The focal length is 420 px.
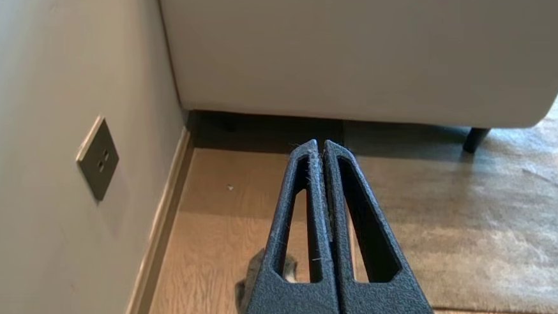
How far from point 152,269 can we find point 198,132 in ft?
1.46

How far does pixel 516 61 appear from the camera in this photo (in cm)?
84.9

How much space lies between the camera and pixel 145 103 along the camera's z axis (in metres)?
0.76

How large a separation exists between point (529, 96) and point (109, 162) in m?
0.86

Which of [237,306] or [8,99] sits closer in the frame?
[8,99]

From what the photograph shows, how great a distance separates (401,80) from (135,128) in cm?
54.8

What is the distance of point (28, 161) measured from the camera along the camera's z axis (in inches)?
16.58

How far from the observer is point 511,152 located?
3.701ft

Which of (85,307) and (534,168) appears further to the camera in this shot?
(534,168)

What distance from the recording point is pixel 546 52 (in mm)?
829

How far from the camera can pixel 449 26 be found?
80.3 centimetres

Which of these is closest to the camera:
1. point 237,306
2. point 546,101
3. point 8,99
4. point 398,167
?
point 8,99

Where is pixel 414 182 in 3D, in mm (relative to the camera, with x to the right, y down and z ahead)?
(337, 64, 1036)

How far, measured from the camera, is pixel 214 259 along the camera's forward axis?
0.88 m

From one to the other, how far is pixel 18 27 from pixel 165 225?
0.56 metres

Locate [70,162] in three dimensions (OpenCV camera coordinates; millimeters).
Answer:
(-251, 7, 504)

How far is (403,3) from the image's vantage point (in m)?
0.78

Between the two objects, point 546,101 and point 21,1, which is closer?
point 21,1

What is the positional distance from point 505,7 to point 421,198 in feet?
1.46

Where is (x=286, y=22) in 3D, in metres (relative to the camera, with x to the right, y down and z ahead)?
(0.014, -0.257, 0.816)

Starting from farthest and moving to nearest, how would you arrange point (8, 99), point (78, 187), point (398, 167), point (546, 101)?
point (398, 167), point (546, 101), point (78, 187), point (8, 99)

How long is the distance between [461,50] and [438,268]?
0.45 metres

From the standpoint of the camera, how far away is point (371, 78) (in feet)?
2.95
